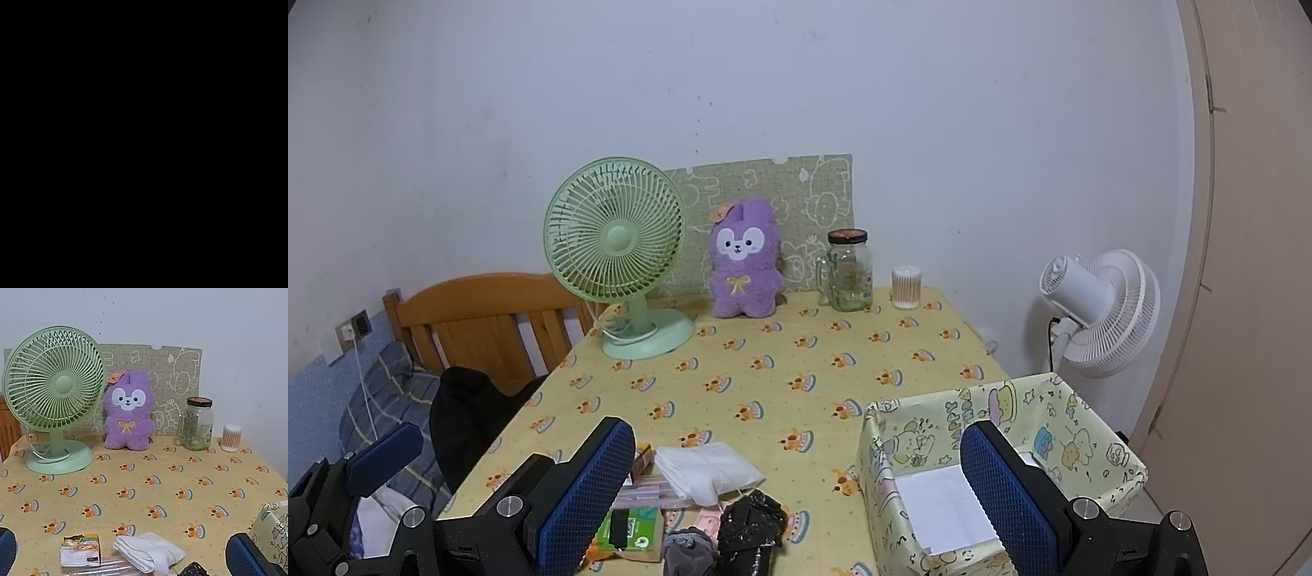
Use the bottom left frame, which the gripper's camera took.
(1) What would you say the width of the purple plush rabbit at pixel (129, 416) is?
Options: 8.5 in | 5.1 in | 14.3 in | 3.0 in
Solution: 5.1 in
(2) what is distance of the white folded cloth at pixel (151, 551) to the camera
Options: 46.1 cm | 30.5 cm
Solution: 30.5 cm
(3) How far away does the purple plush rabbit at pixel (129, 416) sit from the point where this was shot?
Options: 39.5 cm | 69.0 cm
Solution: 69.0 cm
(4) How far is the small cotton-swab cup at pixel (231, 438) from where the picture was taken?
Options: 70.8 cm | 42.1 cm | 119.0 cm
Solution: 70.8 cm
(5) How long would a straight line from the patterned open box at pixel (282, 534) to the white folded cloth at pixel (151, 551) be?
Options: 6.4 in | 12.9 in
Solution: 6.4 in
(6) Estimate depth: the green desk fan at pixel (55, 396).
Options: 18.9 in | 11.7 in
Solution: 18.9 in
